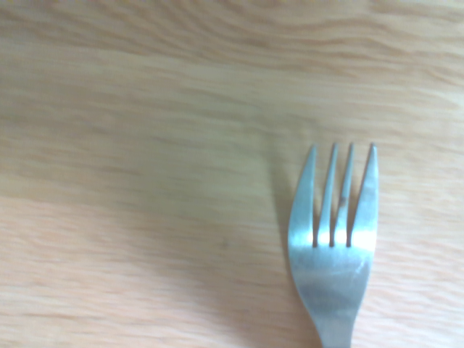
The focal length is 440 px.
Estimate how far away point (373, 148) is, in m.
0.143
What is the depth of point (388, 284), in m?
0.145
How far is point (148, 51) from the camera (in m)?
0.141
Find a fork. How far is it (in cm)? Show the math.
Pixel: (330, 262)
Endpoints: (288, 242), (374, 247)
Apparent size = sqrt((374 - 288)^2 + (247 - 242)^2) = 86 px
Actual size ≈ 2.8 cm
Depth = focal length * actual size / apparent size = 440 * 2.8 / 86 = 14.3 cm
